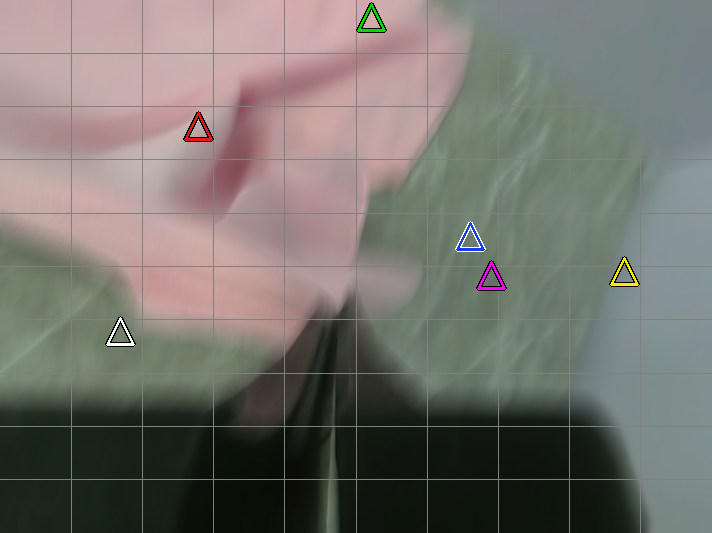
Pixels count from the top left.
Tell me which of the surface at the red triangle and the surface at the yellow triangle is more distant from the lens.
surface at the yellow triangle
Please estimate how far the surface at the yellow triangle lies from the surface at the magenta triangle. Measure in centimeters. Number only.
16.3
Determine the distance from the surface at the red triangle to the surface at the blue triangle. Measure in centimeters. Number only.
23.9
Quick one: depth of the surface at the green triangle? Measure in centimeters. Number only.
37.6
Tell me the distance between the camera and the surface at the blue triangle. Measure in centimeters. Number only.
41.9
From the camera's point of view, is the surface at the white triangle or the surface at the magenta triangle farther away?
surface at the magenta triangle
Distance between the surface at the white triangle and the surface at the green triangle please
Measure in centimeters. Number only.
30.1
